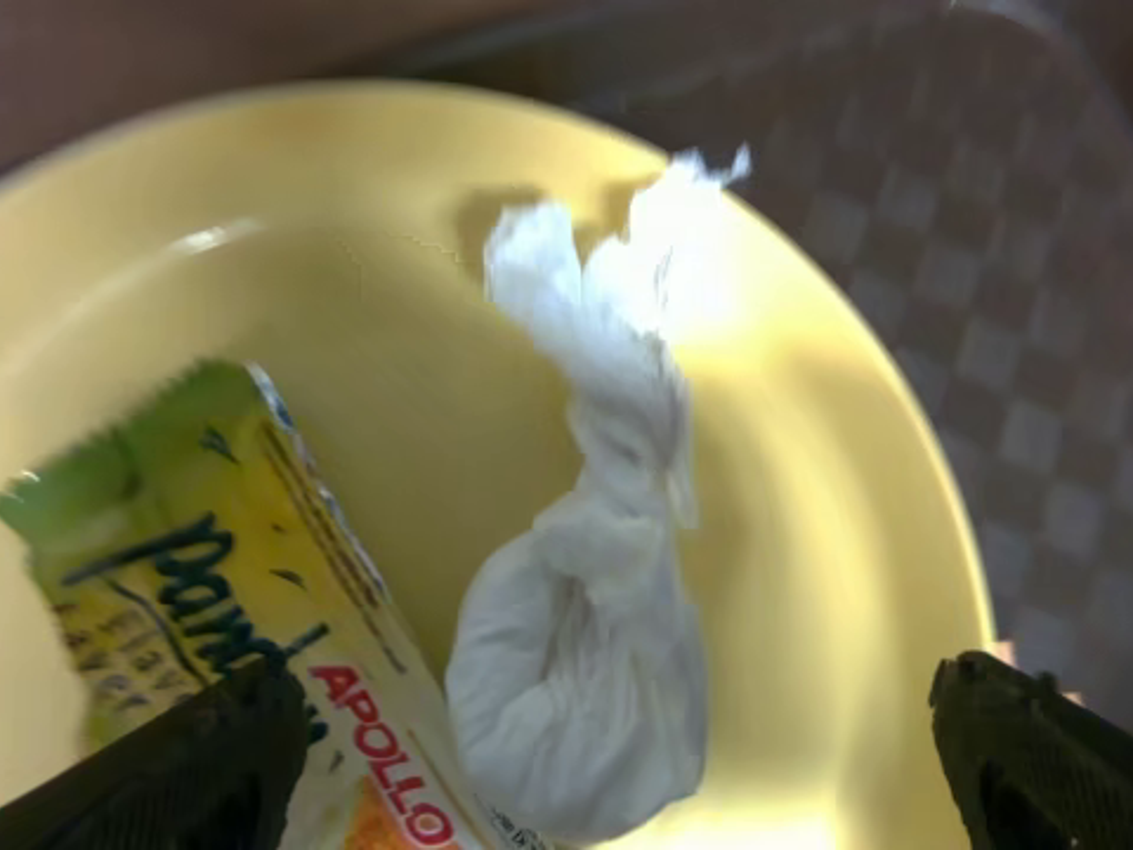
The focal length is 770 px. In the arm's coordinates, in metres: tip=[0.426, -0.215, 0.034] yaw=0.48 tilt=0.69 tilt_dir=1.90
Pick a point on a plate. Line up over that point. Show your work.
Plate: at (256, 227)
Spot straight below the gripper: (599, 689)
Error right in the image: about -0.057 m
Error up in the image: about 0.071 m
Image right, in the arm's axes = (cos(yaw), sin(yaw)) = (cos(0.48), sin(0.48)) = (0.887, 0.462)
Image up, in the arm's axes = (-sin(yaw), cos(yaw)) = (-0.462, 0.887)
Move = error right * image right + error up * image up = -0.057 * (0.887, 0.462) + 0.071 * (-0.462, 0.887) = (-0.083, 0.037) m
Goal = tip + move = (0.426, -0.215) + (-0.083, 0.037) = (0.343, -0.178) m
Distance to move = sqrt((-0.083)^2 + 0.037^2) = 0.091 m
Lined up before moving (within 0.02 m)? 0.091 >= 0.02, so no
